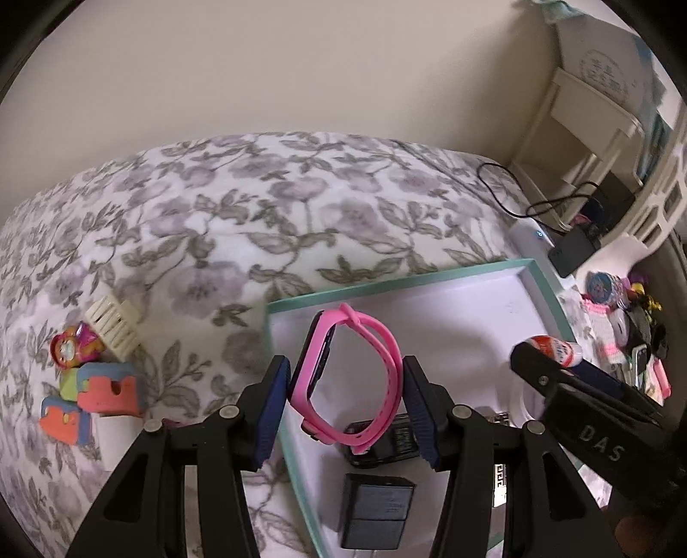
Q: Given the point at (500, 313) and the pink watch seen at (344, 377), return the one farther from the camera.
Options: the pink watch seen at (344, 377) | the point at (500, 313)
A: the point at (500, 313)
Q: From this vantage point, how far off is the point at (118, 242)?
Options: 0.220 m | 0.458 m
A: 0.220 m
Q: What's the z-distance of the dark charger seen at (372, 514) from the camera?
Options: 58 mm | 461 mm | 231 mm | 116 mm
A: 116 mm
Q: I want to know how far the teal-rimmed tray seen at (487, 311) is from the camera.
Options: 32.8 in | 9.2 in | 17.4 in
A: 9.2 in
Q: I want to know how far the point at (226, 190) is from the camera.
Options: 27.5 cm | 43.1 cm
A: 27.5 cm
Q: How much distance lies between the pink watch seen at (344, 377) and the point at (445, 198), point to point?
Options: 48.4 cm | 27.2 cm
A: 27.2 cm
